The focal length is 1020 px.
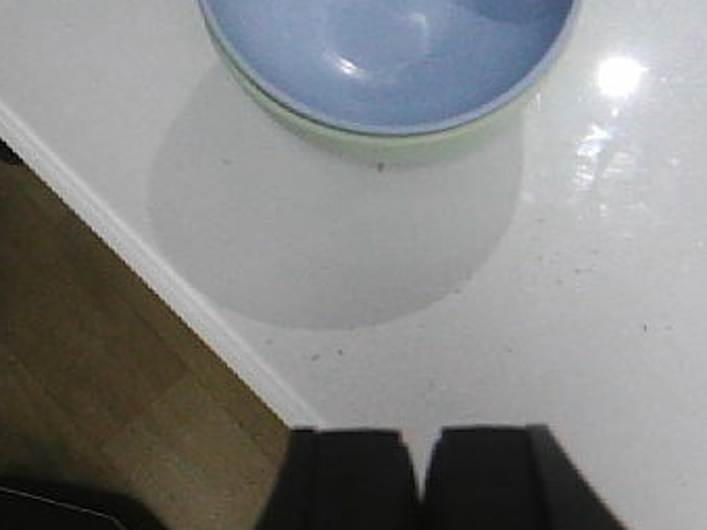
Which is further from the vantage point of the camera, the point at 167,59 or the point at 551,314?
the point at 167,59

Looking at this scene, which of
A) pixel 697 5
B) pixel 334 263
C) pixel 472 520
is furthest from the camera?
pixel 697 5

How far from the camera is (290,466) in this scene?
10.6cm

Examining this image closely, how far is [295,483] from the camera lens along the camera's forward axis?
0.103 meters

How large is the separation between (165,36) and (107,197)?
73mm

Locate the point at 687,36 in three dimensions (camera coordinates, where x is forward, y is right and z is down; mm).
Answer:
(413, 137, -93)

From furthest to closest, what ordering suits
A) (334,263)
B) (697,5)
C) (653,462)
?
(697,5)
(334,263)
(653,462)

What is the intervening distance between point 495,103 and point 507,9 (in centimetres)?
6.6

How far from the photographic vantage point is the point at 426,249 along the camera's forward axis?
386 millimetres

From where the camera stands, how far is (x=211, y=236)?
1.283 ft

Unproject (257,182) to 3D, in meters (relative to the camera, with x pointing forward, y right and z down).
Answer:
(0.398, -0.037, -0.032)

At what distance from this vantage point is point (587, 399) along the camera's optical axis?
36.4 centimetres

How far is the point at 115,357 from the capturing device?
44.34 inches

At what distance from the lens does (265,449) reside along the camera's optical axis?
1.086m

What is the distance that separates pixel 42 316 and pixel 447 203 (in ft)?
2.777

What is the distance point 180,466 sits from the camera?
3.556 ft

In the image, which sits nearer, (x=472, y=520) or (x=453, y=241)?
(x=472, y=520)

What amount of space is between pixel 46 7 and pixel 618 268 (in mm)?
254

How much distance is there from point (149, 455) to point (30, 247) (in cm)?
27.9

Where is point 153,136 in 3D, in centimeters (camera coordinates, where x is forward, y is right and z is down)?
(40.6, -7.8, -5.0)

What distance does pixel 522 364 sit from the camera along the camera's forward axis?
0.369 metres

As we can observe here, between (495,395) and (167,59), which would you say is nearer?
(495,395)

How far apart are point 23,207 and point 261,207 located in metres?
0.868
